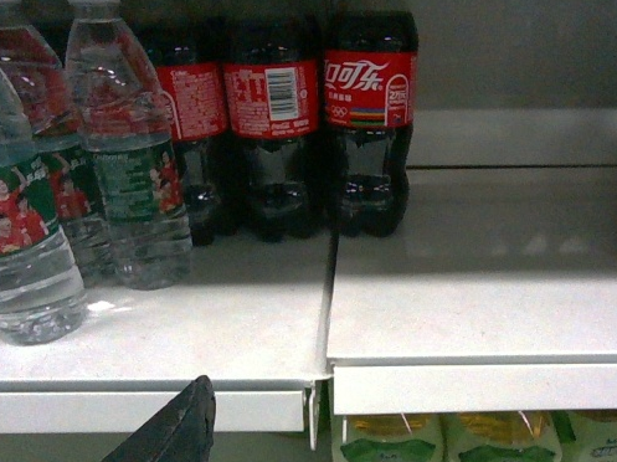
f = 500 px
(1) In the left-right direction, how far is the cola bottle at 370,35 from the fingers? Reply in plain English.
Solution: Compared with the fingertips, the cola bottle at 370,35 sits off to the side by 1.5 cm left.
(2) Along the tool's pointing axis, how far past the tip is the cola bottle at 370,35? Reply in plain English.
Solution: To be level with the cola bottle at 370,35, the gripper must still advance 35.8 cm.
